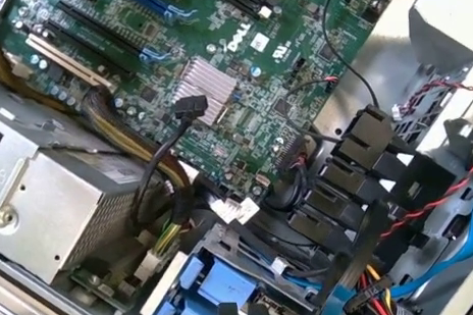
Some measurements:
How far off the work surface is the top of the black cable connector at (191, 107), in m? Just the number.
0.079
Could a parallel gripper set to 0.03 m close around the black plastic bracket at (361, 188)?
yes
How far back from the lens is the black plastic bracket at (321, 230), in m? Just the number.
0.280
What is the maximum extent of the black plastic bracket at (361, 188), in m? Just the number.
0.043
